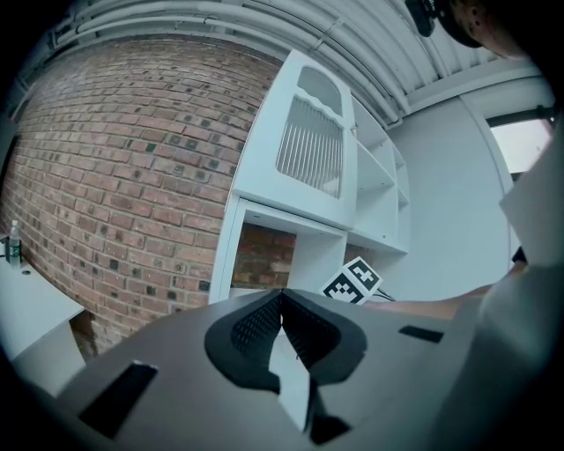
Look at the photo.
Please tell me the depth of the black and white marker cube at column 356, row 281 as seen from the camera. 17.5 cm from the camera.
